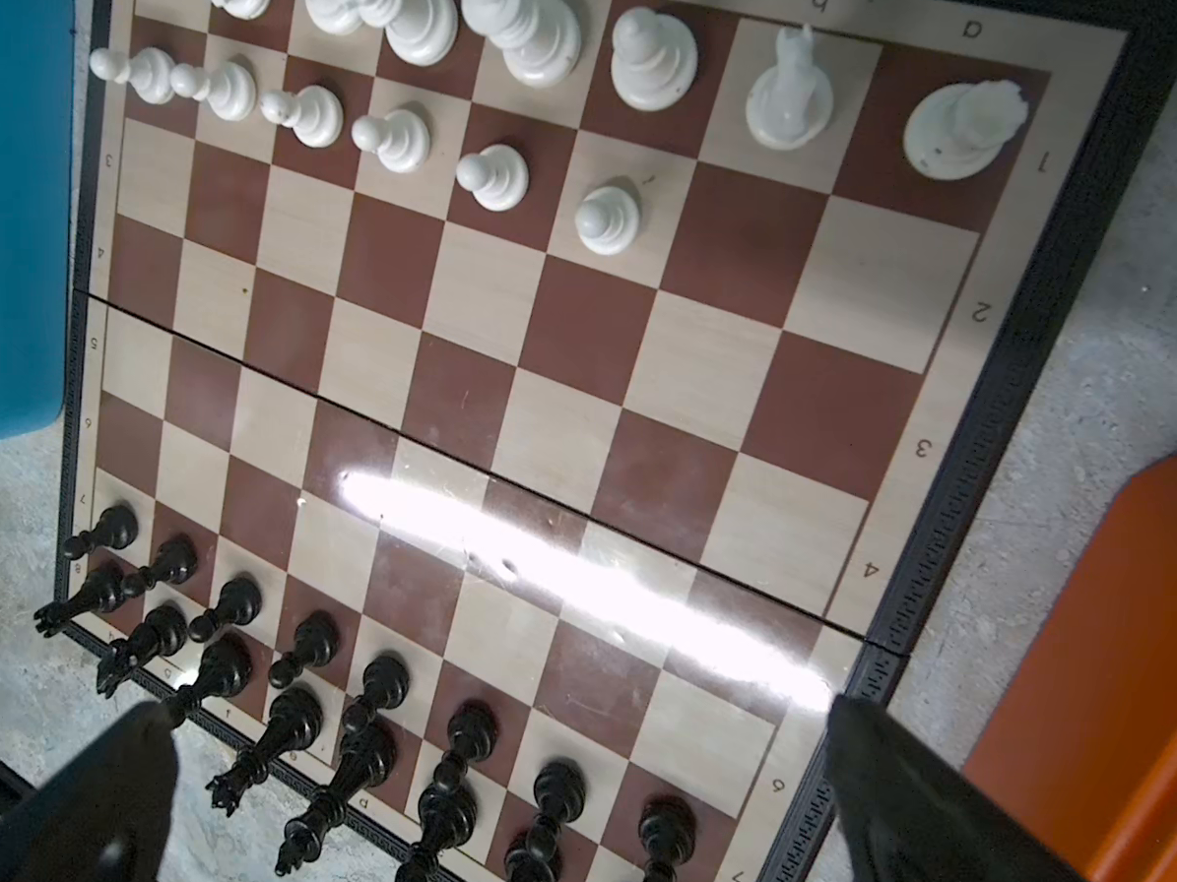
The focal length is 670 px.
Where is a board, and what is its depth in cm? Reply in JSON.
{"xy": [598, 350], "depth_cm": 17.9}
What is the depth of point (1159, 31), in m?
0.13
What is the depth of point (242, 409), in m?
0.23
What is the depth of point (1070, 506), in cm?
15.9
